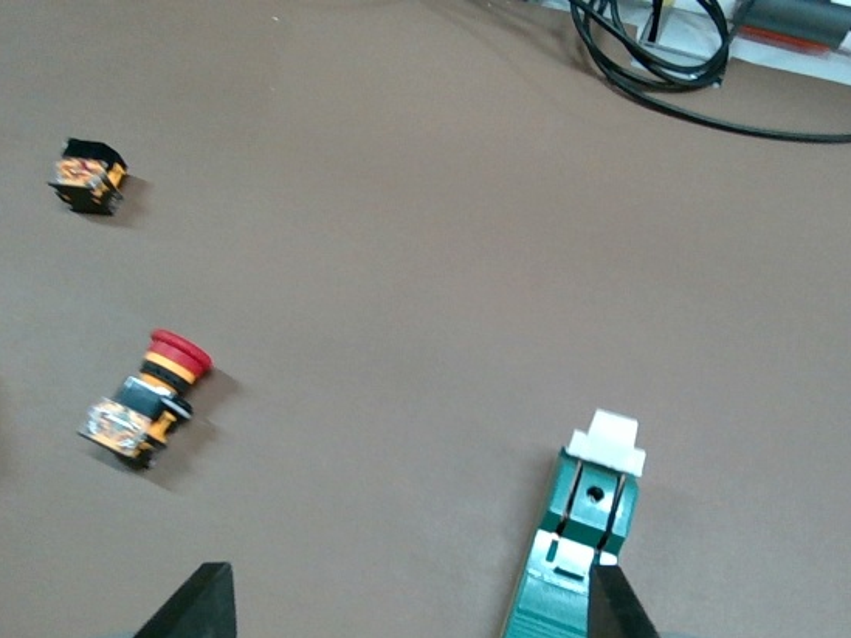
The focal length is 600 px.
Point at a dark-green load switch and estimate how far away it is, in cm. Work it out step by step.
Location: (586, 519)
Edges: (533, 542), (611, 565)
Size in the image = √((611 − 533)² + (565 − 542)²) = 81 px
True size ≈ 4.0 cm
Depth = focal length × true size ÷ size in the image = 600 × 4.0 ÷ 81 = 29.6 cm
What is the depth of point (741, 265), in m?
0.417
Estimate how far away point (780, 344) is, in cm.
39.0
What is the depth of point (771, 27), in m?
0.516
